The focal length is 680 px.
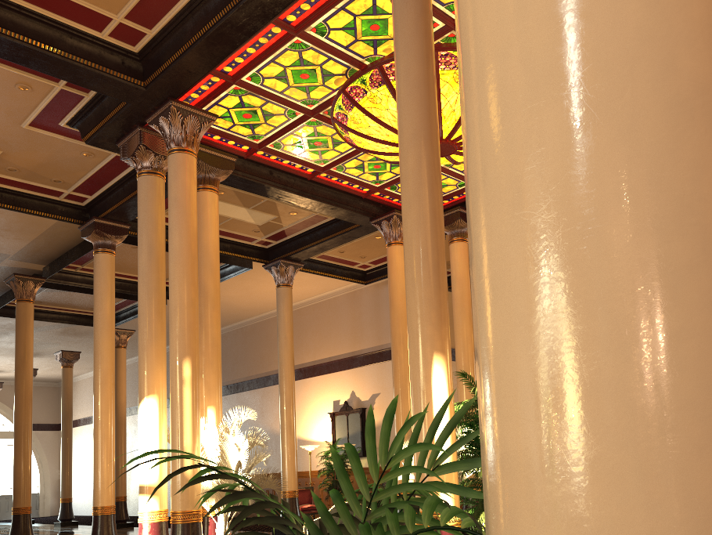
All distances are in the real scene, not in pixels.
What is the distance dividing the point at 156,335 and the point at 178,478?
79.2 inches

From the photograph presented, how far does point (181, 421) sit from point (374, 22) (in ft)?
16.5

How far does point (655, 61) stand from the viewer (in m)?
0.72

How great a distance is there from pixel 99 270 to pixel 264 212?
310cm

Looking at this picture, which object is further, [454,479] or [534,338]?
[454,479]

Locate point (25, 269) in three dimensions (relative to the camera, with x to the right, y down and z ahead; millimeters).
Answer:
(-7580, 99, 16412)

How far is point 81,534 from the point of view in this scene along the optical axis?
17749mm

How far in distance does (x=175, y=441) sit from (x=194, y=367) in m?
0.91

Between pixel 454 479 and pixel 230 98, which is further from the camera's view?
pixel 230 98

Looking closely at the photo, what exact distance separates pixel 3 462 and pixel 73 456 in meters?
2.98

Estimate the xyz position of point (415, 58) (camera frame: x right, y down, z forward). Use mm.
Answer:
(482, -1715, 6084)

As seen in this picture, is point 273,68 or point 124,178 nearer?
point 273,68

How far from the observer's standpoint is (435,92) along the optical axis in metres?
6.09

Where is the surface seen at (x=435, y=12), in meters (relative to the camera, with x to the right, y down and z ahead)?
(0.84, -2.72, 7.96)

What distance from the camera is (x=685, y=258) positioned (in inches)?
25.9

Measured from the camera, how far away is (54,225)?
13907 mm

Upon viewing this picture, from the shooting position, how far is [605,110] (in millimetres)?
714

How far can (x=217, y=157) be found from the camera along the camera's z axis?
1025cm

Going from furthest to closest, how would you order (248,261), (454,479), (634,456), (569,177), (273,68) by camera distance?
1. (248,261)
2. (273,68)
3. (454,479)
4. (569,177)
5. (634,456)

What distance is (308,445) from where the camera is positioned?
17648mm

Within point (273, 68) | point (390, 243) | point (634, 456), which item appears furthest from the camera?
point (390, 243)

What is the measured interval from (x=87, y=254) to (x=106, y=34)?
8.03 metres

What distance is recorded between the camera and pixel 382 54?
8724mm
